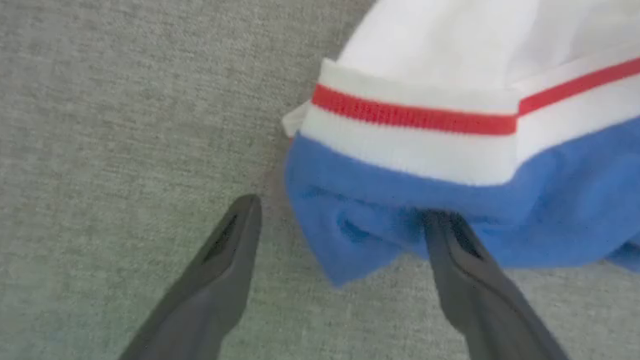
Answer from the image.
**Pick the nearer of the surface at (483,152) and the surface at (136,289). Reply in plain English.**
The surface at (483,152) is closest.

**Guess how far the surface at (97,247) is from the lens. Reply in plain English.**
0.103 meters from the camera.

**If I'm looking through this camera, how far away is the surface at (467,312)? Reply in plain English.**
0.074 meters or so.

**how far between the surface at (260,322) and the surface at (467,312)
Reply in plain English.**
Somewhere around 0.057 meters.

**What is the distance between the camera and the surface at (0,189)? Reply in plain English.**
Approximately 0.100 meters.

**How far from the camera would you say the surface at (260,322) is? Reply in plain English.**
Maybe 0.109 meters.

